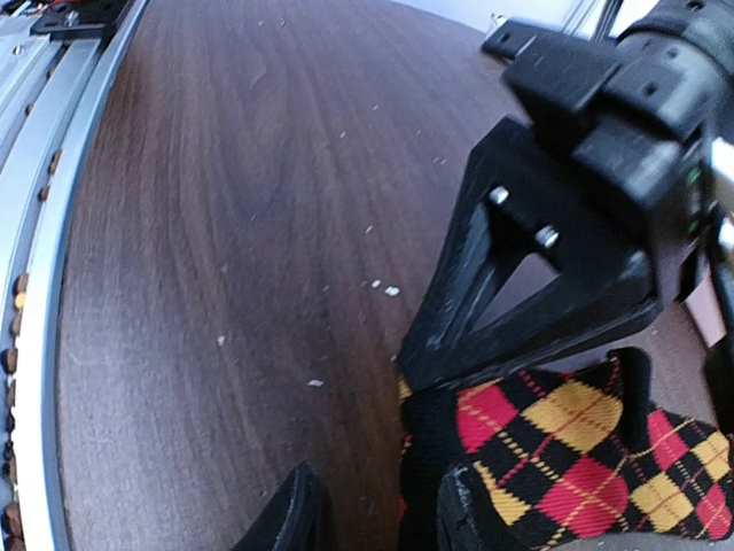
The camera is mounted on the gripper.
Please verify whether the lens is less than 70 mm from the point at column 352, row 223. no
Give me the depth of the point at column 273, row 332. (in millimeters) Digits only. 128
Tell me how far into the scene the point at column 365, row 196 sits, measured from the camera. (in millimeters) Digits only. 185
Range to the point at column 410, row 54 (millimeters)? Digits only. 335
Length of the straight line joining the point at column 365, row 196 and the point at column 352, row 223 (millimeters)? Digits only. 20
